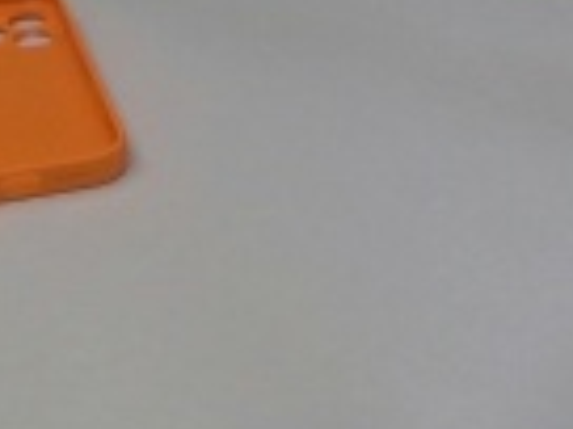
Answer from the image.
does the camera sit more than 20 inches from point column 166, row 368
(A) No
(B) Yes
A
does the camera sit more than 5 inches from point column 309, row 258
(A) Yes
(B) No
A
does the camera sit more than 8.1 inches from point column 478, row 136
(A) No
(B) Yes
B
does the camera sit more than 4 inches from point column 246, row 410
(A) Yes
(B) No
A
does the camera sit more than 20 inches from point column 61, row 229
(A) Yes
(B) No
B
